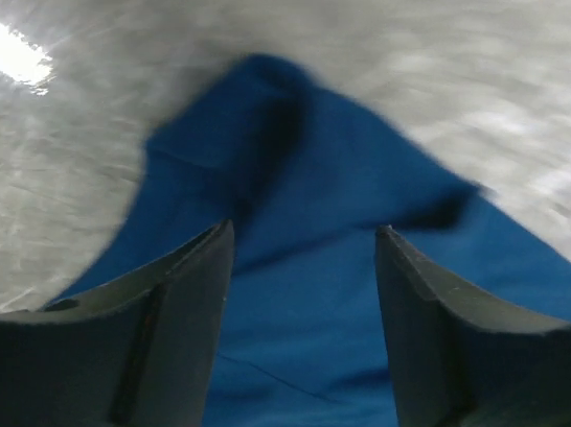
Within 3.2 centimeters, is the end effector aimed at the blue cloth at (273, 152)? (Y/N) Y
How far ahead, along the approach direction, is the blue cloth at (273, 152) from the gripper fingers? 5 centimeters forward.
